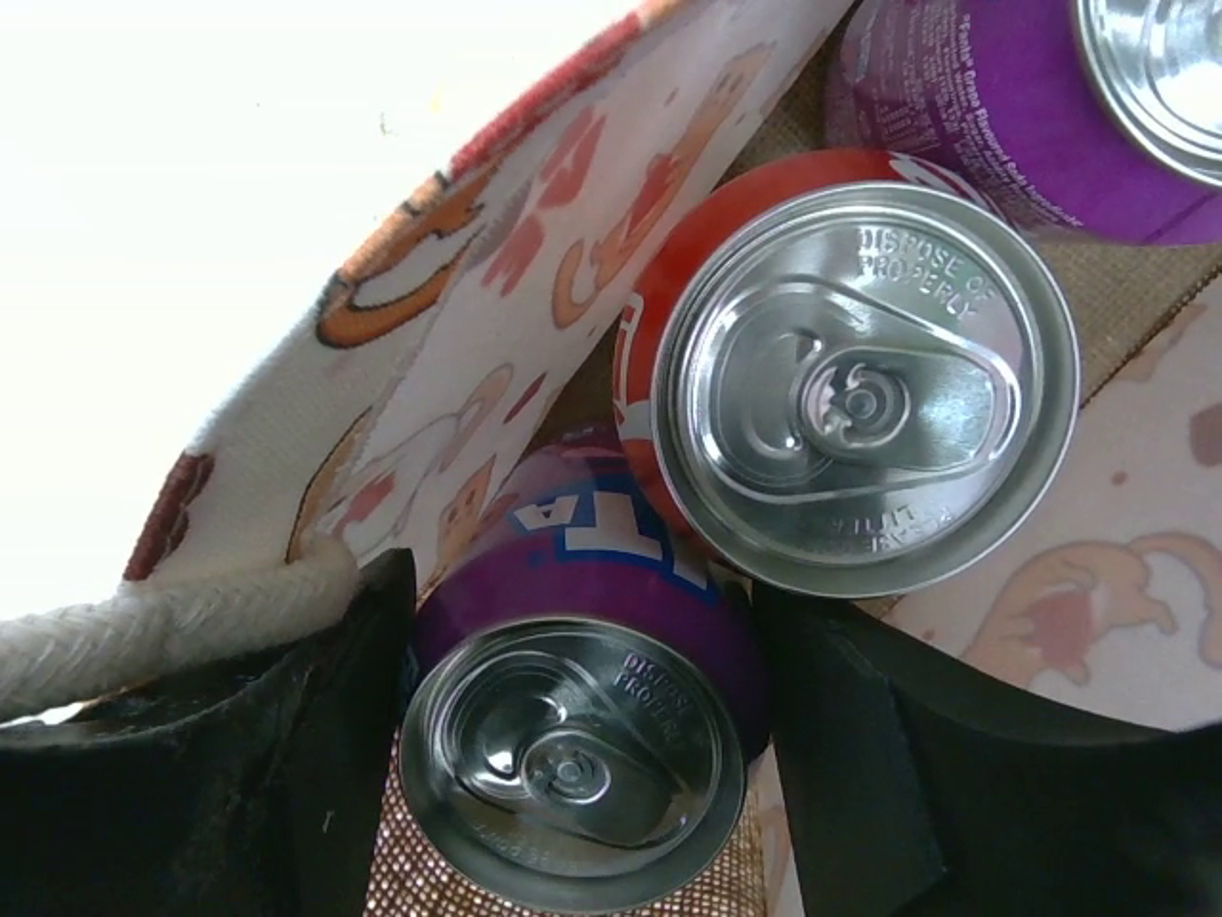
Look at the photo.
1. Verify: width of the purple can at [587, 717] > 11cm?
no
2. I'd like the distance from the camera to the purple can at [587, 717]. Report lengths in cm. Round it. Number only.
11
